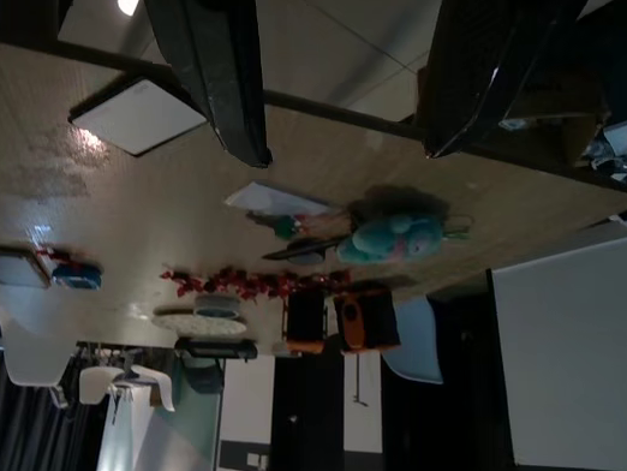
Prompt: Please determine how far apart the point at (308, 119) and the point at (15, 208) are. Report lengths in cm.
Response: 34.4 cm.

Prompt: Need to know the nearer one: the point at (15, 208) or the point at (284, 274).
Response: The point at (15, 208).

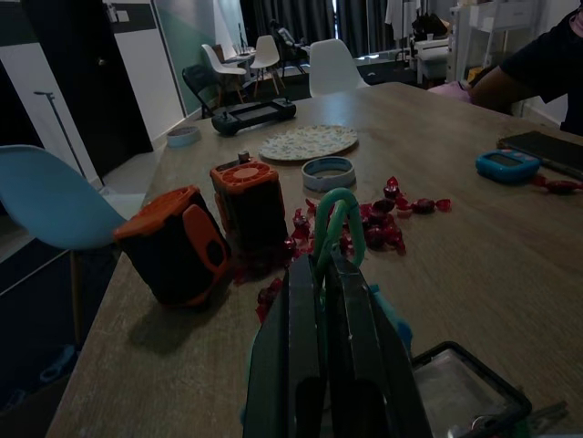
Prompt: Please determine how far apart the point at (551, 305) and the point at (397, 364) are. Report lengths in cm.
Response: 27.6 cm.

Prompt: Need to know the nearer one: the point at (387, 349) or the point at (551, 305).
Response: The point at (387, 349).

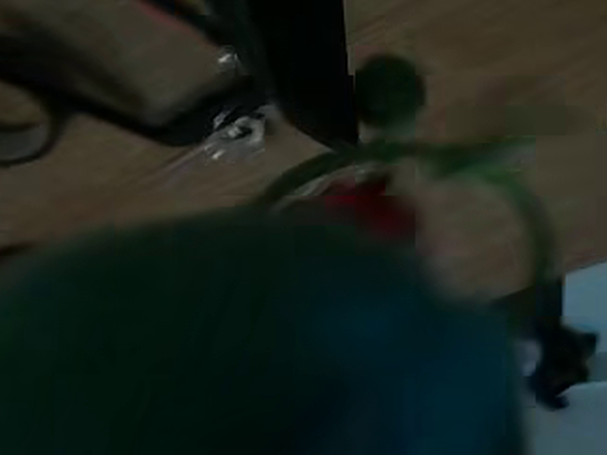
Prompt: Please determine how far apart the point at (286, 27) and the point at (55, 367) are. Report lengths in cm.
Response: 4.3 cm.

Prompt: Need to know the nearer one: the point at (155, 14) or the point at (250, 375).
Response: The point at (250, 375).

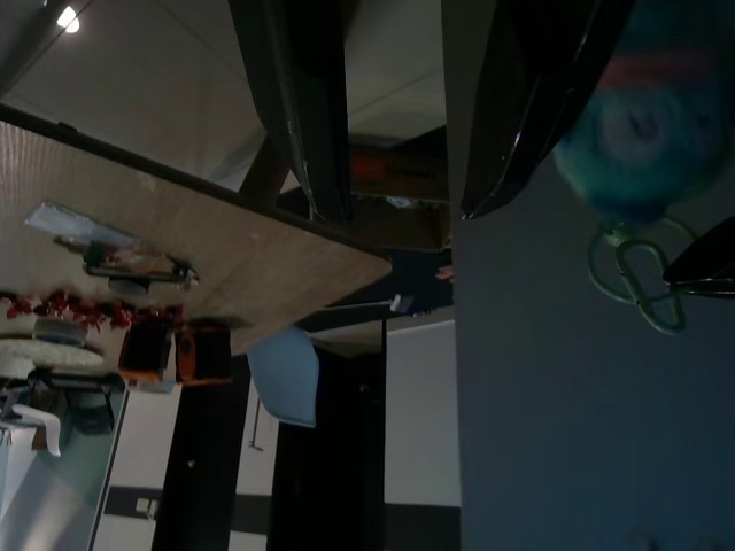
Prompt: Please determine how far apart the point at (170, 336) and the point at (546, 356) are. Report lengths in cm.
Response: 59.8 cm.

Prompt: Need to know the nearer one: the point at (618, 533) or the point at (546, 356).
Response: The point at (618, 533).

